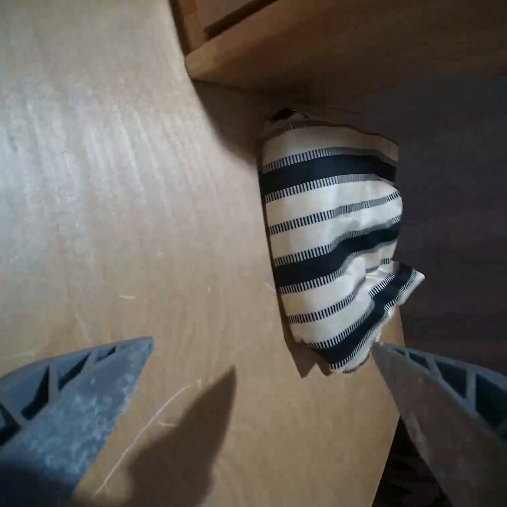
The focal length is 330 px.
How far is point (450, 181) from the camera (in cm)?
84.6
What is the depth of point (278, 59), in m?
0.168
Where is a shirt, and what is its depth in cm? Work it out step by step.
Pixel: (331, 241)
Edge pixels: (316, 115), (365, 362)
Size in the image = √((365 - 316)² + (362 - 115)²) = 252 px
Actual size ≈ 17.7 cm
Distance = focal length × actual size / size in the image = 330 × 17.7 / 252 = 23.2 cm
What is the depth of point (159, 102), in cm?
14.5
